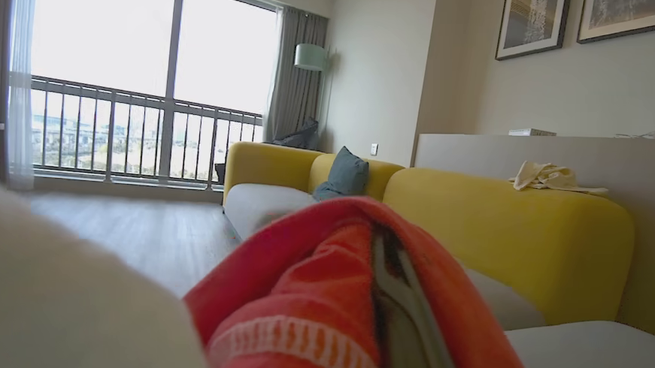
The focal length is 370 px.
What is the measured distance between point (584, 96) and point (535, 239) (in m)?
0.855

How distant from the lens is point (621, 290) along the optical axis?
1.003m

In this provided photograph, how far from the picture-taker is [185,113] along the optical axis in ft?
11.728

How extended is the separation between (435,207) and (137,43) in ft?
10.237

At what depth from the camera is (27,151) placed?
305.9 centimetres

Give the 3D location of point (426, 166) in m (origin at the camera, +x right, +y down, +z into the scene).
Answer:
(0.549, -0.095, 2.017)

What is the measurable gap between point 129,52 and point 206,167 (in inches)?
46.44

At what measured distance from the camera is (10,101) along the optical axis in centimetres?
294.7

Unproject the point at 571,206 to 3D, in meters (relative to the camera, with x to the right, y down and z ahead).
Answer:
(0.687, 0.065, 0.984)

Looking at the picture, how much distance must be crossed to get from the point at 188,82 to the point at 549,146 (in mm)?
3157

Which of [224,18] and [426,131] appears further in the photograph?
[224,18]

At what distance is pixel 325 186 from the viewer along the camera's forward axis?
2175 mm

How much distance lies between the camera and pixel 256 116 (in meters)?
3.760

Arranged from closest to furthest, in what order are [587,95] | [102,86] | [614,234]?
[614,234], [587,95], [102,86]

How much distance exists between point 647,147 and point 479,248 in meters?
0.600

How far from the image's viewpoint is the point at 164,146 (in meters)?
3.551

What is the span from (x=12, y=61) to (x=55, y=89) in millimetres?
360

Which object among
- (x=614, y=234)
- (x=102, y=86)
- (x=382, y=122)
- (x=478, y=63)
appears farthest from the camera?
(x=102, y=86)

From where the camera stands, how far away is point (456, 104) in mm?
2228

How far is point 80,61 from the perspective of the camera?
3.270m

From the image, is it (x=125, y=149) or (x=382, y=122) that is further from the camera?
(x=125, y=149)

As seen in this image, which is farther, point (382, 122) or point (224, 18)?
point (224, 18)

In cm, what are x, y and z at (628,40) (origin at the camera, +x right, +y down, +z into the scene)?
(119.1, -57.1, 132.9)
